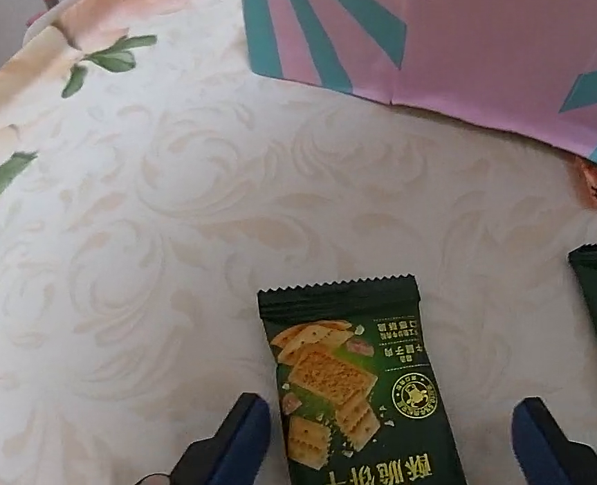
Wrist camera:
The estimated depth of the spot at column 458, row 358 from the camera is 12.3 cm.
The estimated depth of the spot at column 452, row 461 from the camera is 10.0 cm.
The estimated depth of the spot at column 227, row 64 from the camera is 22.8 cm.
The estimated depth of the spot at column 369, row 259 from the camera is 14.7 cm.
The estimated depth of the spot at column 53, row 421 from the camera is 12.0 cm.
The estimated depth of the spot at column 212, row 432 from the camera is 11.6 cm.
